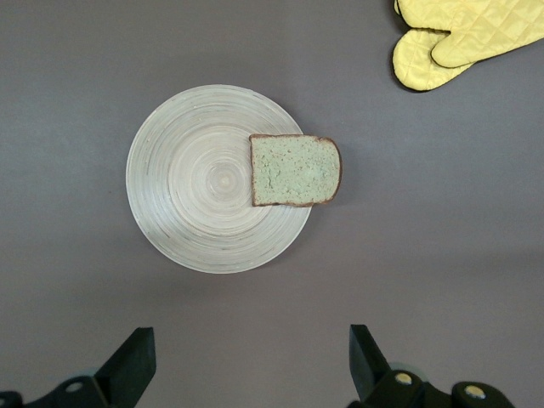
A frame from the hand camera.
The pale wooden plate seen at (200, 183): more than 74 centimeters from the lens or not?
no
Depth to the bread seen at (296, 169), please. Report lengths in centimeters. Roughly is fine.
approximately 51 centimeters
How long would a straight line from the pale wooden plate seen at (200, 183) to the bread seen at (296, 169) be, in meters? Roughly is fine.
approximately 0.17 meters
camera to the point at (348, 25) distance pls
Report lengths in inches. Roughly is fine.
approximately 21 inches
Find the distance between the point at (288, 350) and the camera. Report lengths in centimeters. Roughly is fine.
approximately 59 centimeters
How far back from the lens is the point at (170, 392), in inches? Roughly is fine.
approximately 24 inches
